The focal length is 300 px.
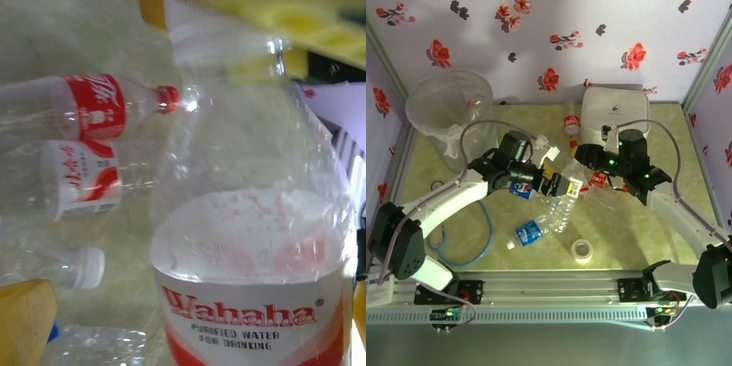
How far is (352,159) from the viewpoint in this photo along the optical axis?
1.993ft

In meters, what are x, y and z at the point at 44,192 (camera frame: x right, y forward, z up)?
(-0.124, 0.275, -0.009)

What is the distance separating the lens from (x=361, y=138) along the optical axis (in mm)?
628

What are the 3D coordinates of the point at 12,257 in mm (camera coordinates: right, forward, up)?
(-136, 245, -59)

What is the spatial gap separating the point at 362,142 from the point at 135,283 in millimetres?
587

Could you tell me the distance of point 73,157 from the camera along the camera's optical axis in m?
0.23

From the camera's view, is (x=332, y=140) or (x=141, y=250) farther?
(x=332, y=140)

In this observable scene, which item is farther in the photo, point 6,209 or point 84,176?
point 6,209

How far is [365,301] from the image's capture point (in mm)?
82

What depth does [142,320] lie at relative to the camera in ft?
0.91

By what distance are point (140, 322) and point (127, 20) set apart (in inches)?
14.66

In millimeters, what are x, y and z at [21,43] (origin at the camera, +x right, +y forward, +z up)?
(-165, 314, 143)

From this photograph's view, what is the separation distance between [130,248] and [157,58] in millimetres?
260

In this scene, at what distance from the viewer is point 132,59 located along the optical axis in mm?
385

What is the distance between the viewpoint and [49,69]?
320 millimetres

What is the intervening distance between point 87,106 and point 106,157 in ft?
0.16

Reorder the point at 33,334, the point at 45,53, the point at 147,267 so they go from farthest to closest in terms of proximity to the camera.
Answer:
the point at 45,53, the point at 147,267, the point at 33,334

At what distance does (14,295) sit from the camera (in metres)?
0.08

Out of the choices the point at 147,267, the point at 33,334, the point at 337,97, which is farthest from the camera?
the point at 337,97

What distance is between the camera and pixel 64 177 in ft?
0.74

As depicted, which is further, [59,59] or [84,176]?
[59,59]

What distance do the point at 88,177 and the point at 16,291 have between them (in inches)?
6.26
